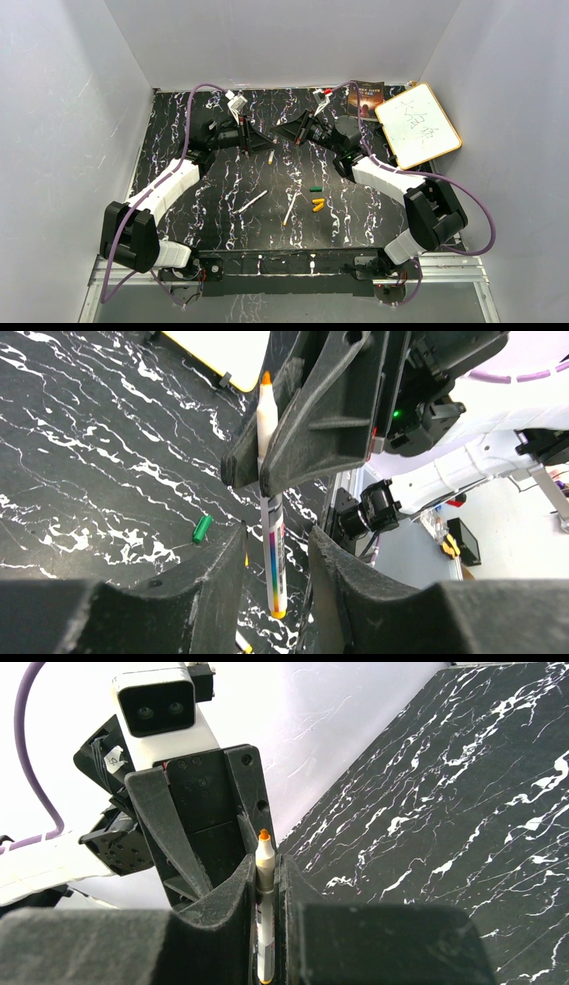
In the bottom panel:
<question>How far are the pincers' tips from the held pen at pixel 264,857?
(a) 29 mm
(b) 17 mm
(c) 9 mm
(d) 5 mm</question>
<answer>a</answer>
